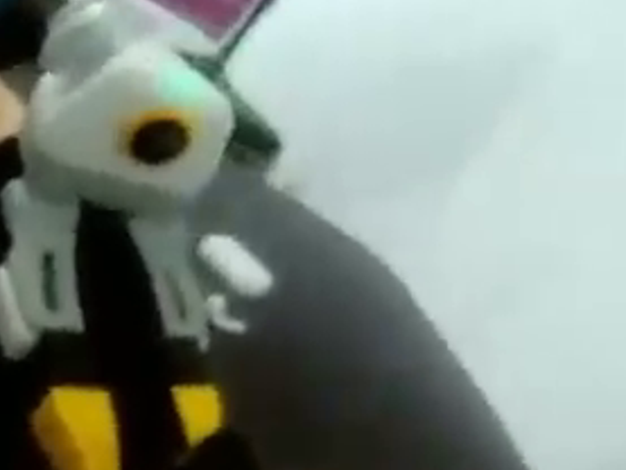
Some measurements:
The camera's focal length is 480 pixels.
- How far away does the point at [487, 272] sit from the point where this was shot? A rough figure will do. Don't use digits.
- Seventy-six centimetres
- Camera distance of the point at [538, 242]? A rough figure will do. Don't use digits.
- Seventy centimetres
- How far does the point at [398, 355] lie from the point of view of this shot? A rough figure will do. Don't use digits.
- Fifty centimetres
